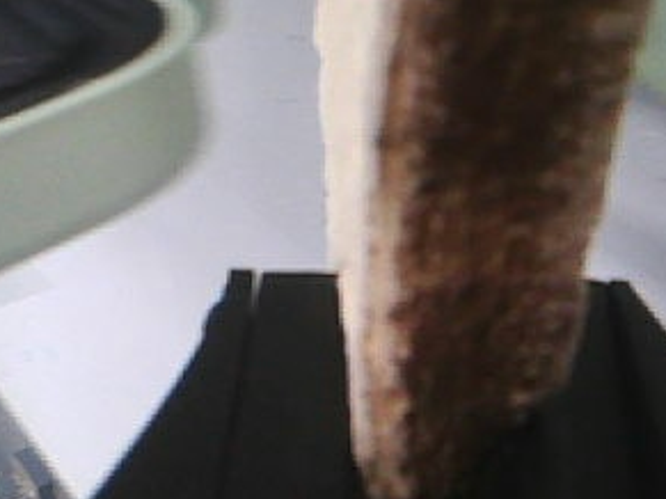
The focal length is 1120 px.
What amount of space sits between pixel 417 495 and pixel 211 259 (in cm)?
36.8

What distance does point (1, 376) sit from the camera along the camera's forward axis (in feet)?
2.669

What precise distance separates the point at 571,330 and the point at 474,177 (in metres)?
0.018

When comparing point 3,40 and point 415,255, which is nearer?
point 415,255

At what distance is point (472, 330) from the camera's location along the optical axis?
82 mm

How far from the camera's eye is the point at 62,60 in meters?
0.213

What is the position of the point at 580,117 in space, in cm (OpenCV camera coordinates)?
(1.6, -0.9, 7.3)

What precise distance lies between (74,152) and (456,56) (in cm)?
14.4

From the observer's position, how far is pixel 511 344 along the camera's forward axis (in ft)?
0.276

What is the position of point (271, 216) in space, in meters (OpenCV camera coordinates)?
(-0.022, -0.012, 0.399)

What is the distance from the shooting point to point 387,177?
2.96 inches

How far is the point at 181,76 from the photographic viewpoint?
0.214 metres

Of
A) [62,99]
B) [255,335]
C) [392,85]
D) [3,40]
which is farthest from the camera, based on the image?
[3,40]

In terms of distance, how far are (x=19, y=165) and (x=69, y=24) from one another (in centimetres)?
4.2

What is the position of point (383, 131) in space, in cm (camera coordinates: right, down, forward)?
(0.3, -0.8, 7.4)

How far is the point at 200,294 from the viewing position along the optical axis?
18.65 inches

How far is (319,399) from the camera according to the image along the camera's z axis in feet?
0.310

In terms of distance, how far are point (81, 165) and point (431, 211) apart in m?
0.139

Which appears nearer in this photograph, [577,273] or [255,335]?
[577,273]

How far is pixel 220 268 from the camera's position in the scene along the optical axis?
448mm

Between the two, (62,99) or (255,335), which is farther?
(62,99)

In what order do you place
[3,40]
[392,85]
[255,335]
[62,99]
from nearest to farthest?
[392,85], [255,335], [62,99], [3,40]
